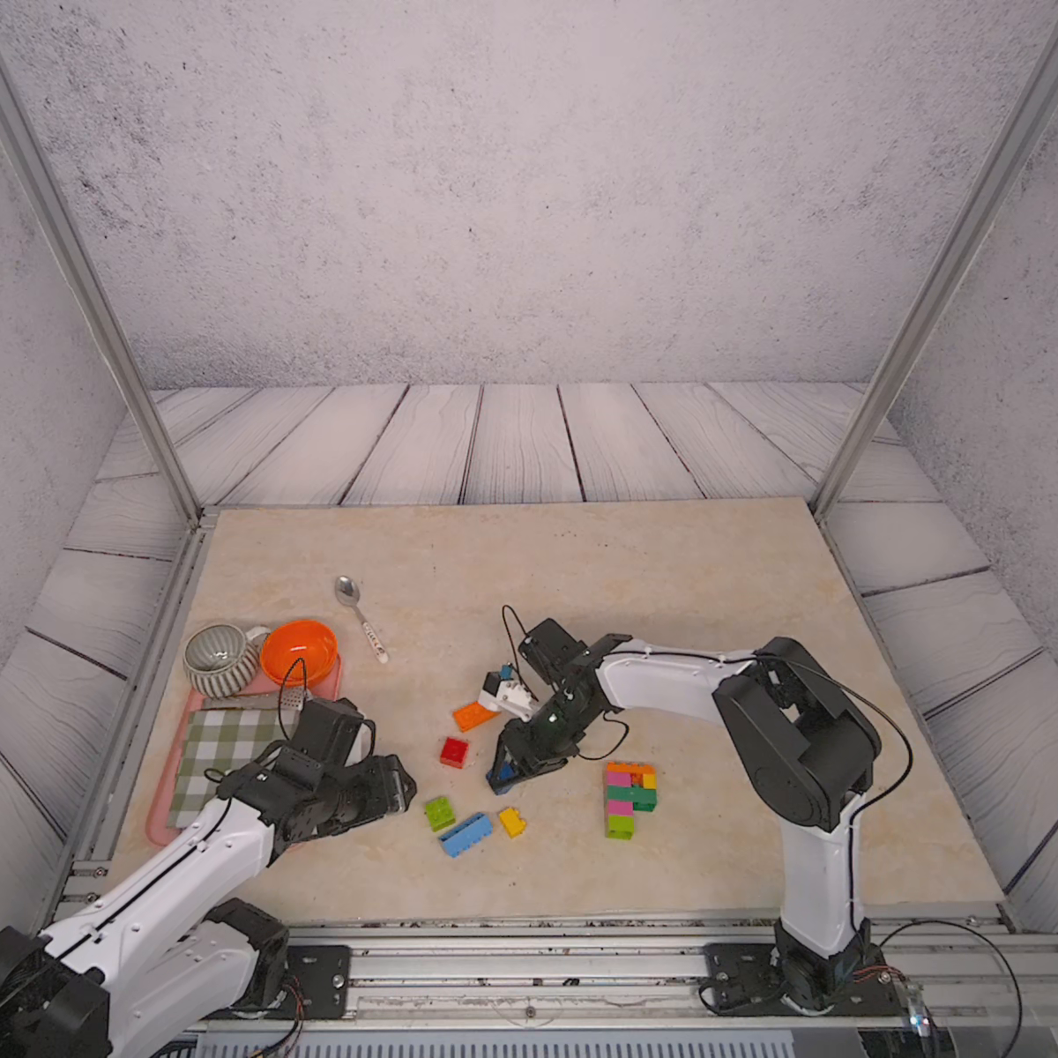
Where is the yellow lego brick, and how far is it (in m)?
(510, 822), 0.858 m
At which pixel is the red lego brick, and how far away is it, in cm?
(454, 751), 91.3 cm
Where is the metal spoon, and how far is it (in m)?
(346, 586), 1.099 m
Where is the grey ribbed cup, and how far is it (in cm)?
(221, 660), 101.8 cm
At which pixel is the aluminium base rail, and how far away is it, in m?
(528, 964), 0.768 m
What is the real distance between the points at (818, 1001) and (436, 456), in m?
0.91
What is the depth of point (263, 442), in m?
1.17
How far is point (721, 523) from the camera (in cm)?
122.1
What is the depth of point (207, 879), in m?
0.52
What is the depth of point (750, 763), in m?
0.54
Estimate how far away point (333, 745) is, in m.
0.68
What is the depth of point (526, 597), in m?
1.11
